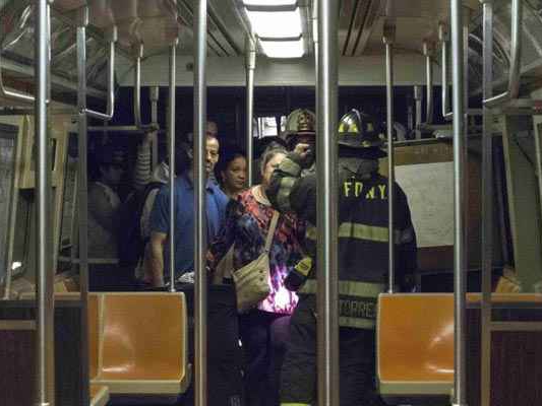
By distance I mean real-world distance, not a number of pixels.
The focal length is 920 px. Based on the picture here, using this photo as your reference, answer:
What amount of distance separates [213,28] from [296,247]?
1612 millimetres

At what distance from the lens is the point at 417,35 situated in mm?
4352

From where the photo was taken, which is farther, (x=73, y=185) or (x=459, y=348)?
(x=73, y=185)

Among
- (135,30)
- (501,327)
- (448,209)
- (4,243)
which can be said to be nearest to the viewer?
(501,327)

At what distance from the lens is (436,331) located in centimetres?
432

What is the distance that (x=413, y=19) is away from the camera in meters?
3.88

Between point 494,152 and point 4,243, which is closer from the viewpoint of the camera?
point 4,243

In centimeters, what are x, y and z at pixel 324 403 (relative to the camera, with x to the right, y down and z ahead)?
(8, 30, 138)

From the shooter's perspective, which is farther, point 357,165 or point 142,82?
point 142,82

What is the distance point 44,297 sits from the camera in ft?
5.66

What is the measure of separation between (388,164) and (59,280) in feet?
4.79

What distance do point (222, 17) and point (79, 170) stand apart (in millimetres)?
2565

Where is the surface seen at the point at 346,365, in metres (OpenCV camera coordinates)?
(0.32, 0.69, 3.92)

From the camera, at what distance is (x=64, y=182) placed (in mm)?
4343

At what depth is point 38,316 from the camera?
173 cm

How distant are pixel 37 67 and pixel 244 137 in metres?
5.02

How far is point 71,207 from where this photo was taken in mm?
4355

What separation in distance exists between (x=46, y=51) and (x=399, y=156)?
4215 millimetres

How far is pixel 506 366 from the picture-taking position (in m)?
2.82

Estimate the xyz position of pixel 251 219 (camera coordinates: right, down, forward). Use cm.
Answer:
(-9, 8, 452)

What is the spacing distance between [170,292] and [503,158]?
1733mm

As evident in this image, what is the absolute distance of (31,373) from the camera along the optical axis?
9.29 feet

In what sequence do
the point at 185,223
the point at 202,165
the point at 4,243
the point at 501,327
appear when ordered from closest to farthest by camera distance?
1. the point at 202,165
2. the point at 501,327
3. the point at 4,243
4. the point at 185,223
